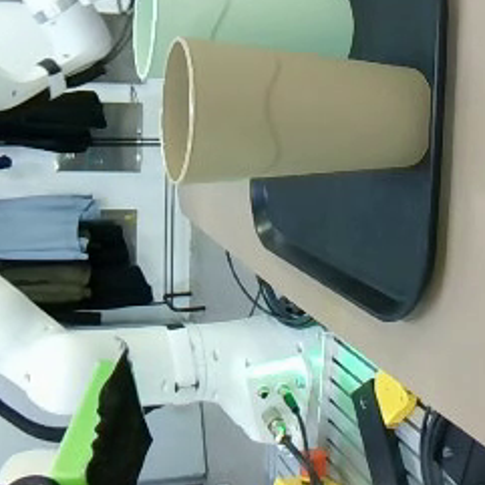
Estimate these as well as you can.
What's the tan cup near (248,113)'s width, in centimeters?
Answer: 7.0
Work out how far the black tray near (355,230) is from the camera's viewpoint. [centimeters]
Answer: 55.3
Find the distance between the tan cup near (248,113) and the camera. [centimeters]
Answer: 39.2
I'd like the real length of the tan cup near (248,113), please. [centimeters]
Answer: 16.7
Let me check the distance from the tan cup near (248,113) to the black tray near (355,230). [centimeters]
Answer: 18.9
